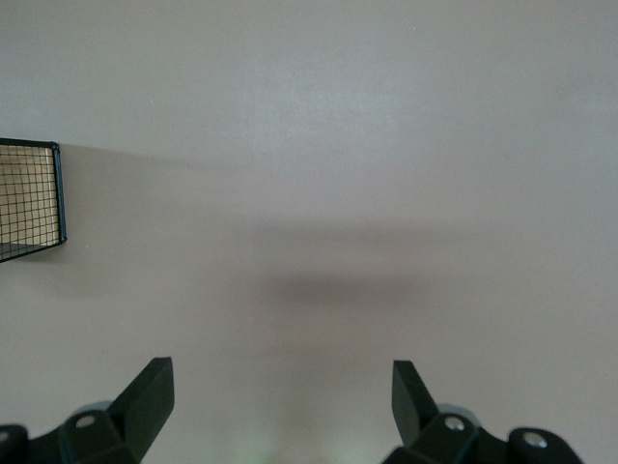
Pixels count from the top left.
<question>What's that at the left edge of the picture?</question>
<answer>A black wire mesh basket</answer>
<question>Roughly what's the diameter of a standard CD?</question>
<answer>About 12 cm</answer>
<question>Find the distance between the spot at (28, 197) and pixel (561, 403). Report lengths in centimetres.</question>
<answer>Roughly 89.0 cm</answer>
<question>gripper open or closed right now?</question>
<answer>Open</answer>
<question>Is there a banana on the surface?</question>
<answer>No, there's no banana in view.</answer>
<question>What distance is the spot at (28, 197) from the camera at in centimetres?</question>
<answer>Roughly 53.1 cm</answer>
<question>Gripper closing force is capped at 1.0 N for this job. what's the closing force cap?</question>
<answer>1.0 N</answer>
